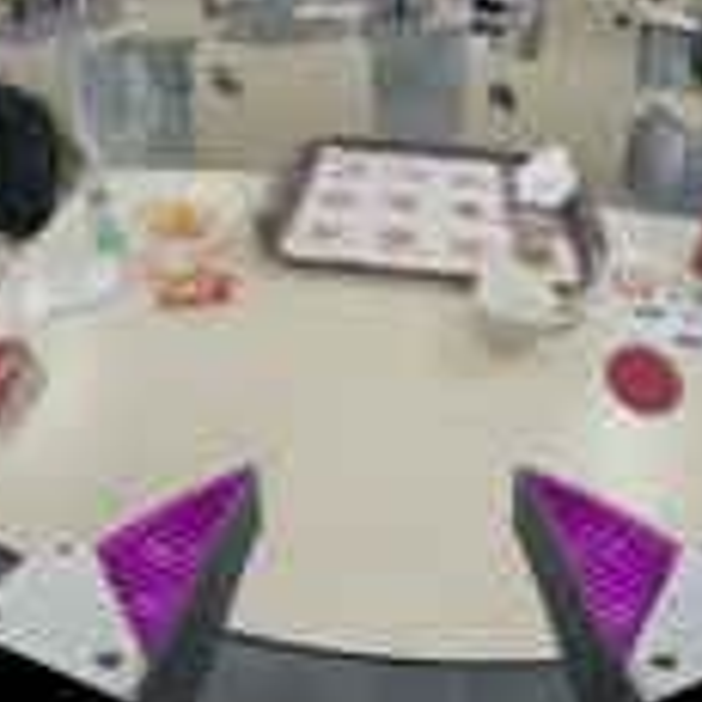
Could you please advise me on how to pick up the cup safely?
Grip it gently by its sides or handle and keep it upright.
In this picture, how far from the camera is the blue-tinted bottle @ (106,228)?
23.9 inches or so.
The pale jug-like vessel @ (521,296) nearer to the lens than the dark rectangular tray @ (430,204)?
Yes.
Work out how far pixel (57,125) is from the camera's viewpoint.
Estimated at 43.5 inches.
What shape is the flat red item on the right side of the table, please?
It is round, like a disc.
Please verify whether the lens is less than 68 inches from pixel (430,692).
Yes.
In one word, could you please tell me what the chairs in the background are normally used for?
Sitting
